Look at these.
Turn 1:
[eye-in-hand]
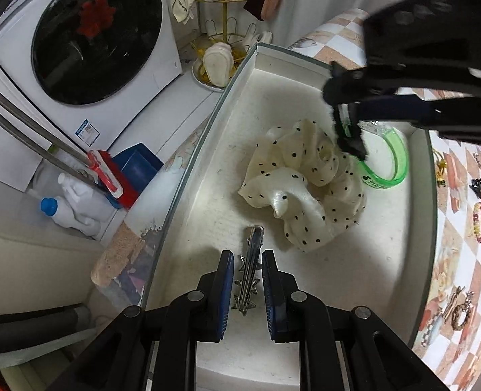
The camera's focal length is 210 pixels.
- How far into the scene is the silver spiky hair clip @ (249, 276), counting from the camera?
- ~12.4 centimeters.
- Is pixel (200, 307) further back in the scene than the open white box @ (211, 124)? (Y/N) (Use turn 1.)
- N.
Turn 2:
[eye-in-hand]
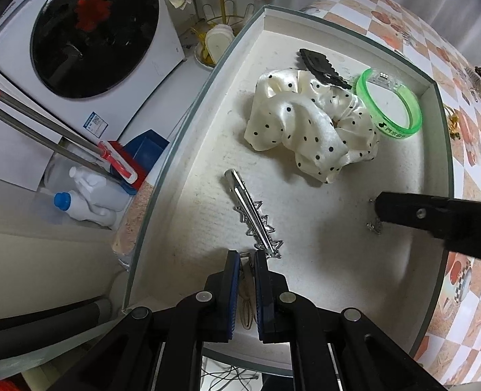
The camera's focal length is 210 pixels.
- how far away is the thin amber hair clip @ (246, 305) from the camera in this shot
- ~12.4 centimeters.
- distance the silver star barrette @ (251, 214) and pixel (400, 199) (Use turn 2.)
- ~9.6 centimeters.
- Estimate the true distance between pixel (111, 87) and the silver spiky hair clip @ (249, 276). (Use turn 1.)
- ~79.2 centimeters.
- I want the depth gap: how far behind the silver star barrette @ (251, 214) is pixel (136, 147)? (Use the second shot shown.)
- ~63.7 centimeters.
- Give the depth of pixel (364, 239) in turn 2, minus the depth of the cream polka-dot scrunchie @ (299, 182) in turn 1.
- 2.1 centimeters.
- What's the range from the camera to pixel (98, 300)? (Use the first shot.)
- ~61.9 centimeters.
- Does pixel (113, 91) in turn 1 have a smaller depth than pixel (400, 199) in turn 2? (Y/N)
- N.
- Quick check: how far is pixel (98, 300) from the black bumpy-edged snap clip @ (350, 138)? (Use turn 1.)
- ~94.0 centimeters.
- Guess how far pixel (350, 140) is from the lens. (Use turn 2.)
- ~12.3 centimeters.
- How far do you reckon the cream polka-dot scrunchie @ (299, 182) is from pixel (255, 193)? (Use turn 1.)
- ~2.7 centimeters.
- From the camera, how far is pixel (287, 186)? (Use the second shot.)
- ~14.0 centimeters.
